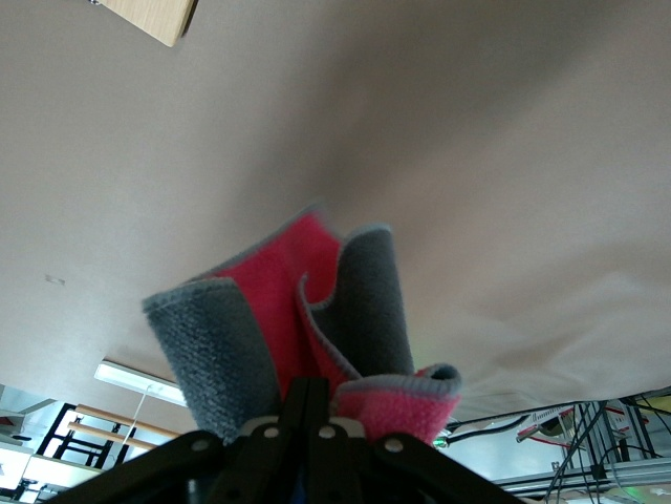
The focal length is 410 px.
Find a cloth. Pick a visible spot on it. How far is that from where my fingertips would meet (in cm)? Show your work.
Where the fingertips would meet: at (311, 401), depth: about 16.4 cm
Cloth: at (306, 303), depth: about 19.6 cm
Forward = object depth - fingertip depth = 19.6 - 16.4 = 3.2 cm
Right of the fingertips: about -0.4 cm
Down from the fingertips: about -3.6 cm
Distance = sqrt(forward^2 + right^2 + down^2) = sqrt(3.2^2 + (-0.4)^2 + (-3.6)^2) = 4.8 cm
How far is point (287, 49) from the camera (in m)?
0.338
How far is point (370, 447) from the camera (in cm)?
11.7
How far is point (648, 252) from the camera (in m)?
0.459
